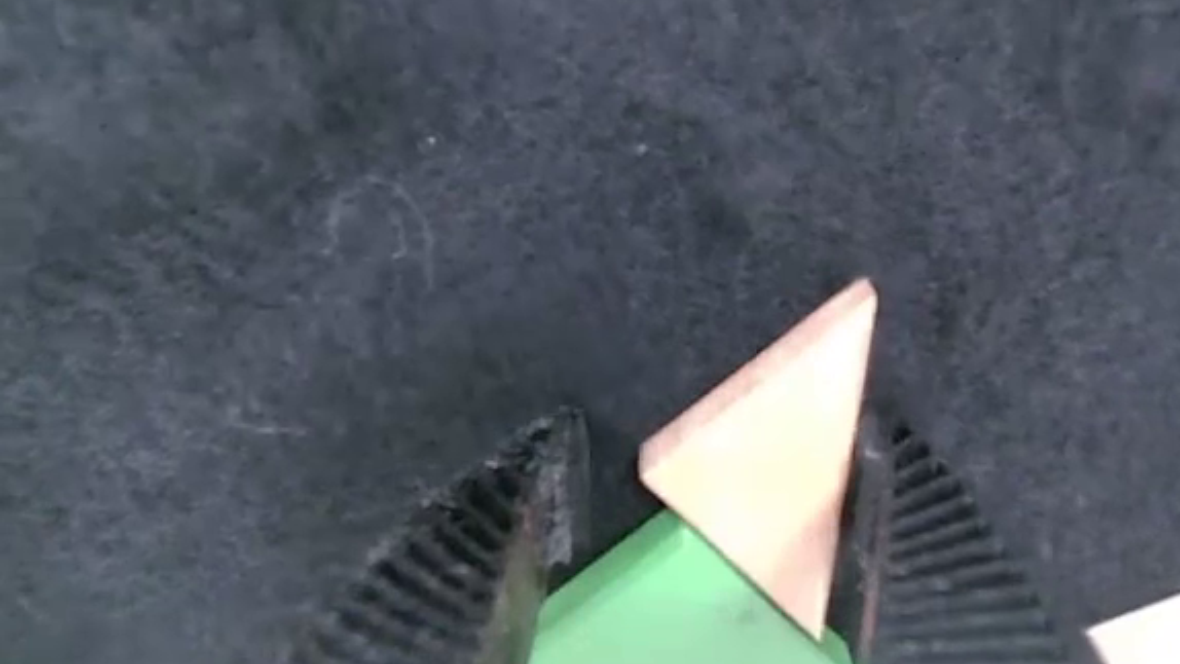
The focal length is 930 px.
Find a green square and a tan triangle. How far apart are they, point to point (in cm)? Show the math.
Green square: at (671, 658), depth ≈ 12.7 cm
Tan triangle: at (771, 443), depth ≈ 11.8 cm
Offset across the image ≈ 3.3 cm
Depth offset = 12.7 - 11.8 = 0.9 cm
Distance = √(offset across the image² + depth offset²) = √(3.3² + 0.9²) = 3.4 cm
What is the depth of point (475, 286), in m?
0.114
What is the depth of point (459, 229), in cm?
11.1
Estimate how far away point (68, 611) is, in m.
0.133
